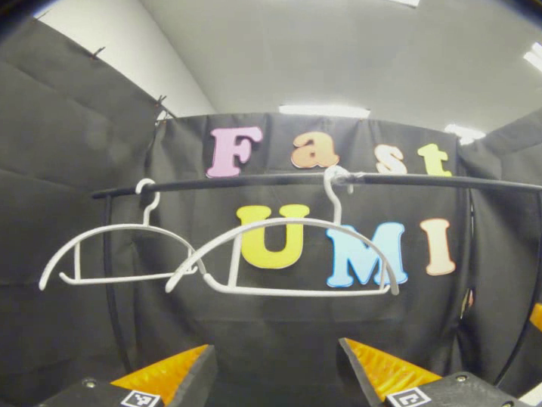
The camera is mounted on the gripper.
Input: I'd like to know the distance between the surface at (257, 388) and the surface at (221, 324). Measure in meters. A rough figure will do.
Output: 0.27 m
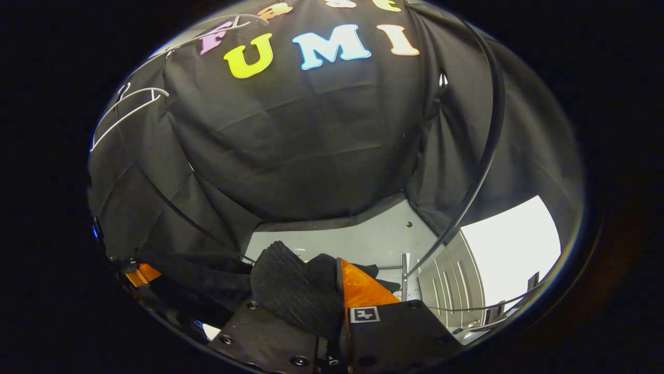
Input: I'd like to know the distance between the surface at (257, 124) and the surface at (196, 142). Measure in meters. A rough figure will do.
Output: 0.38 m
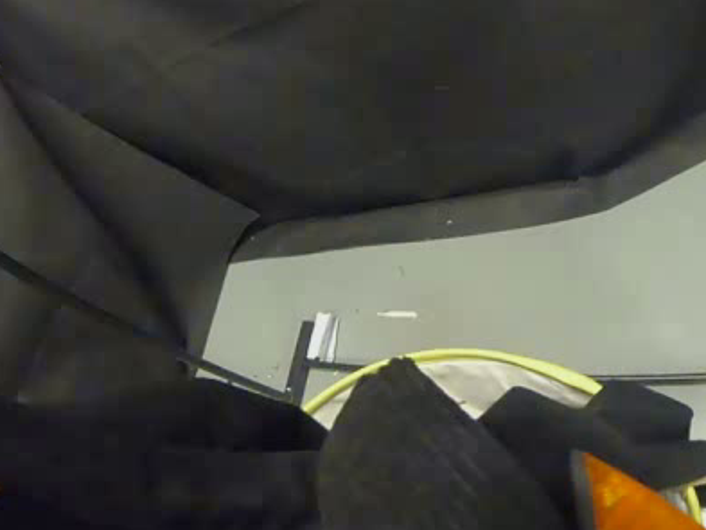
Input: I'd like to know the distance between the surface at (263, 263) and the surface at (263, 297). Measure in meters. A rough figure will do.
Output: 0.09 m
